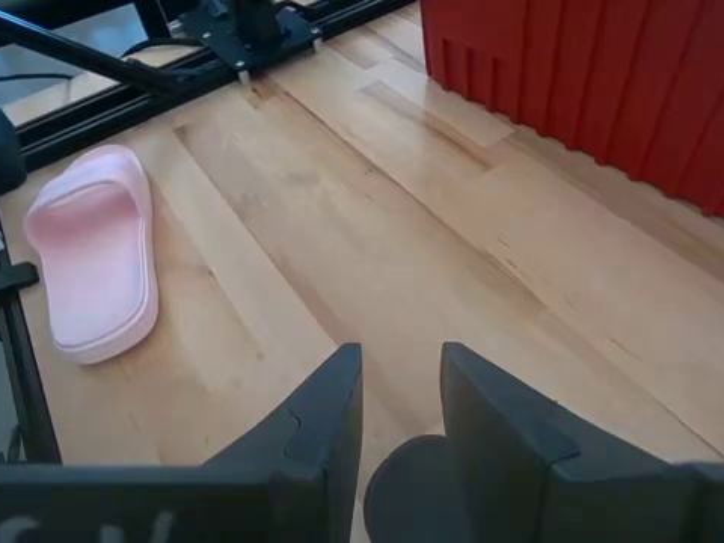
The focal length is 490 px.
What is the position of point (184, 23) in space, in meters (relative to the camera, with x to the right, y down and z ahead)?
(-0.253, -0.355, 0.691)

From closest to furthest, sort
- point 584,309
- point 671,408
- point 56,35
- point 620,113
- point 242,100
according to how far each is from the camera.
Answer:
point 671,408 → point 584,309 → point 620,113 → point 56,35 → point 242,100

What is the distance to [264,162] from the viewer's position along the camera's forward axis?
0.503 meters

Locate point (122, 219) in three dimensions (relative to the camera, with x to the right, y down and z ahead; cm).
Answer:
(-21.1, -4.6, 42.7)

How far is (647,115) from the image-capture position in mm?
378

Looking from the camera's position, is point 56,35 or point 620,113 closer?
point 620,113

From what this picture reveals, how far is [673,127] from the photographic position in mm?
367

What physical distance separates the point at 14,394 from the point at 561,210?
0.457 meters

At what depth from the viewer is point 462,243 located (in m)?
0.403

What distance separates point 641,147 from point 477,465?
39.9 cm

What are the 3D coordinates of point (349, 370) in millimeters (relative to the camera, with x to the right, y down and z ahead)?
(-2, 18, 88)

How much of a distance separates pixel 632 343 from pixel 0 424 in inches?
18.51

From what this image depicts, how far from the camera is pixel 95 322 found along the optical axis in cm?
36.0

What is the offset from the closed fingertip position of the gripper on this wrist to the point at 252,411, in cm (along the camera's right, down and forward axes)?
(-8.5, 7.7, 22.3)

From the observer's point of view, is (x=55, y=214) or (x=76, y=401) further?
(x=55, y=214)

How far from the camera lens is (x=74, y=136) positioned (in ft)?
1.809

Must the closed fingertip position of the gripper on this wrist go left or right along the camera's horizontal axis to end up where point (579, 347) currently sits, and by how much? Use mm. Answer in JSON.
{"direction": "right", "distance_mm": 139}

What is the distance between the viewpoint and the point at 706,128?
1.139 feet

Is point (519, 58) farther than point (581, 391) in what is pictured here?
Yes

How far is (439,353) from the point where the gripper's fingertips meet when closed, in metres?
0.241

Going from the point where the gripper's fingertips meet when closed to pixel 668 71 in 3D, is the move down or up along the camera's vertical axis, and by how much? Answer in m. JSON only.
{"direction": "up", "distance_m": 0.161}

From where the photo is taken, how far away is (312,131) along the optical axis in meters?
0.526

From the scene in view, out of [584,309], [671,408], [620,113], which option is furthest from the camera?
[620,113]

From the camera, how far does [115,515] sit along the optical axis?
35 millimetres

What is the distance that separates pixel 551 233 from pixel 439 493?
227mm

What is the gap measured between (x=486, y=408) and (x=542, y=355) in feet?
0.911

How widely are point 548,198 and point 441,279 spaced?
0.128m
